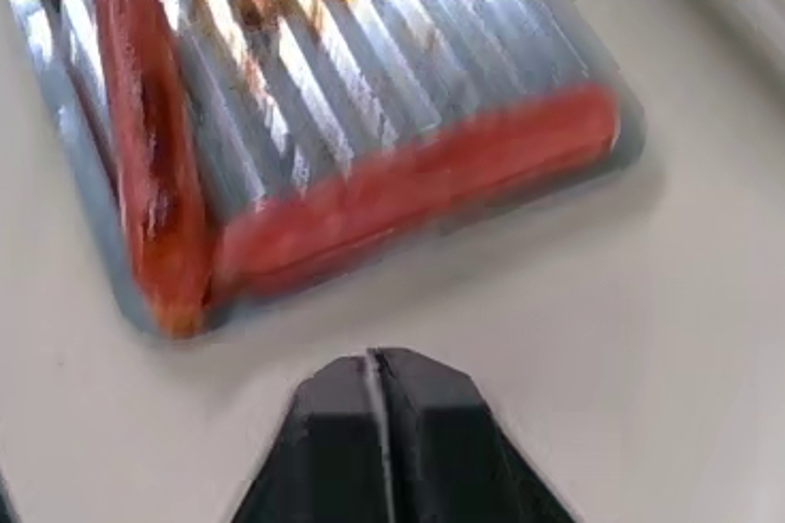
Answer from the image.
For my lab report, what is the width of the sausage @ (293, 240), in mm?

Roughly 22 millimeters

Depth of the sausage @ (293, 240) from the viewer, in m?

Roughly 0.23 meters

